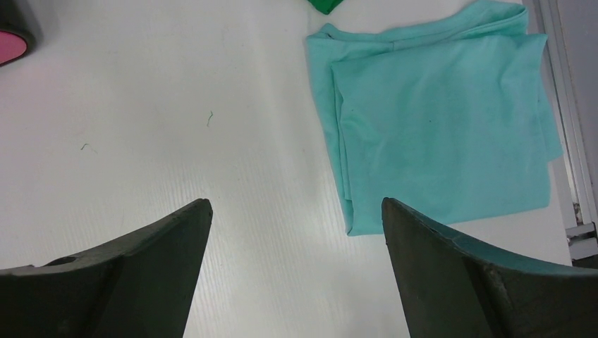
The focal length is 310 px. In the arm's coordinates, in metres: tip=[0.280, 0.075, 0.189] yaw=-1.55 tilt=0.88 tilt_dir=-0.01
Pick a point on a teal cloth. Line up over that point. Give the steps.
Teal cloth: pixel (434, 110)
Going straight down, the gripper lands at: (290, 185)
Error right in the picture ≈ 0.150 m
Error up in the picture ≈ 0.078 m
Picture right, in the arm's axes = (cos(yaw), sin(yaw)) = (cos(-1.55), sin(-1.55)) = (0.021, -1.000)
Picture up, in the arm's axes = (-sin(yaw), cos(yaw)) = (1.000, 0.021)
Move = error right × picture right + error up × picture up = 0.150 × (0.021, -1.000) + 0.078 × (1.000, 0.021) = (0.081, -0.148) m
Target = tip + move = (0.280, 0.075) + (0.081, -0.148) = (0.361, -0.073) m
Distance to move = √(0.081² + (-0.148)²) = 0.169 m
Lined up before the move (within 0.02 m)? 0.169 ≥ 0.02, so no
